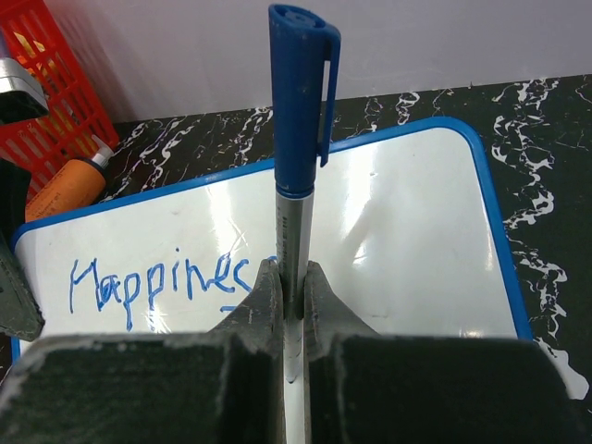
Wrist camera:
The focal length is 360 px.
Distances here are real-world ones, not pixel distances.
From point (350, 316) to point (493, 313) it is 95 millimeters.
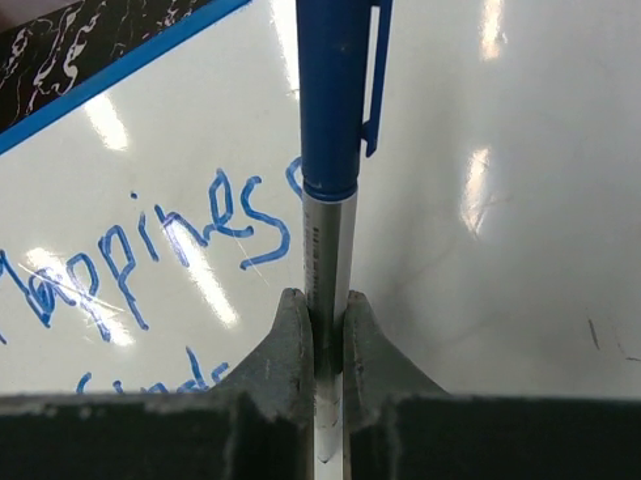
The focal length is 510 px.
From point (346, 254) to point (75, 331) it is 136 millimeters.
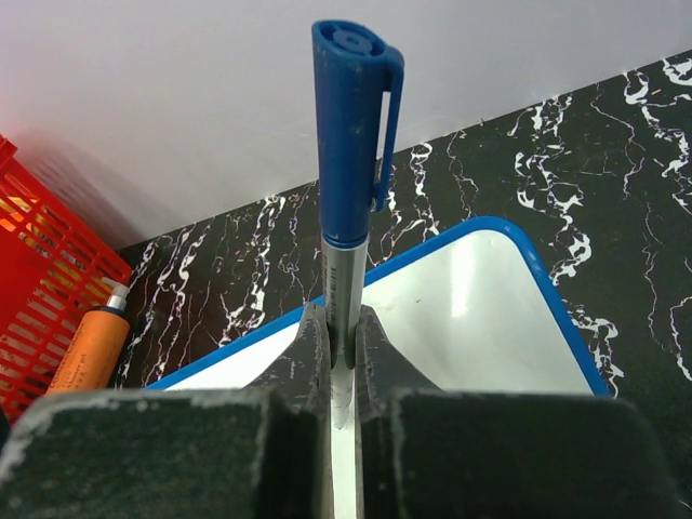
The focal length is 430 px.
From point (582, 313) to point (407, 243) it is 174 millimeters.
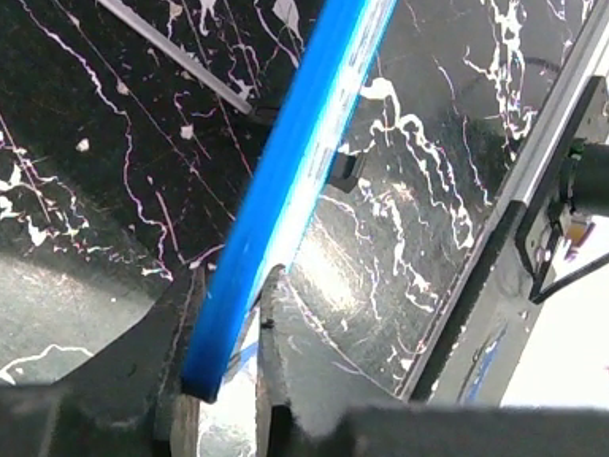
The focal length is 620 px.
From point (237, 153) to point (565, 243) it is 418 millimeters.
